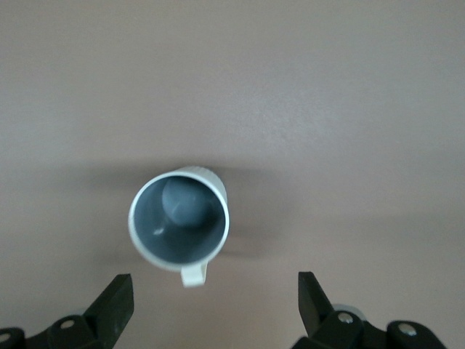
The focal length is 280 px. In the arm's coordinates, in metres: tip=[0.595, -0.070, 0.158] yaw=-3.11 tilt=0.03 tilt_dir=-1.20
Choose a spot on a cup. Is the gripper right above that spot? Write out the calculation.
Cup: pixel (178, 221)
Spot straight below the gripper: (221, 237)
Offset right in the picture ≈ -0.054 m
Offset up in the picture ≈ -0.009 m, after correcting for the viewing angle (in raw pixels, the point is above the landing spot)
Picture right, in the arm's axes = (cos(yaw), sin(yaw)) = (cos(-3.11), sin(-3.11)) = (-1.000, -0.032)
Picture up, in the arm's axes = (-sin(yaw), cos(yaw)) = (0.032, -1.000)
Move = offset right × picture right + offset up × picture up = -0.054 × (-1.000, -0.032) + (-0.009) × (0.032, -1.000) = (0.054, 0.011) m
Target = tip + move = (0.595, -0.070) + (0.054, 0.011) = (0.649, -0.059) m
Distance to move = √(0.054² + 0.011²) = 0.055 m
Lined up (within 0.02 m)? 0.055 ≥ 0.02, so no
